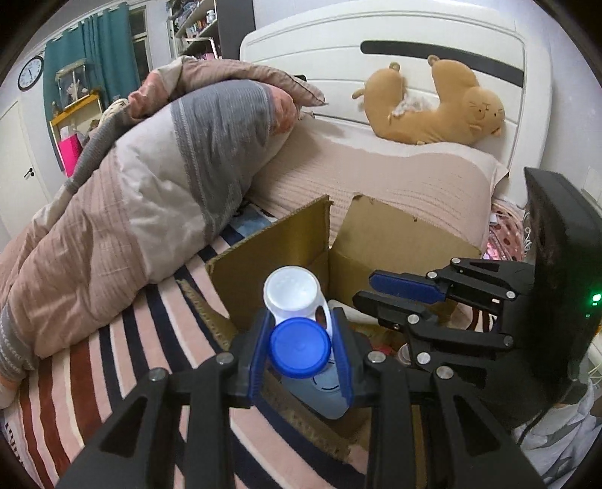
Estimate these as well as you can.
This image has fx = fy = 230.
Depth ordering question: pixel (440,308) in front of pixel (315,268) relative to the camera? Yes.
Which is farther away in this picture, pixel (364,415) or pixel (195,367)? pixel (195,367)
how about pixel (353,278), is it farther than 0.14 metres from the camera Yes.
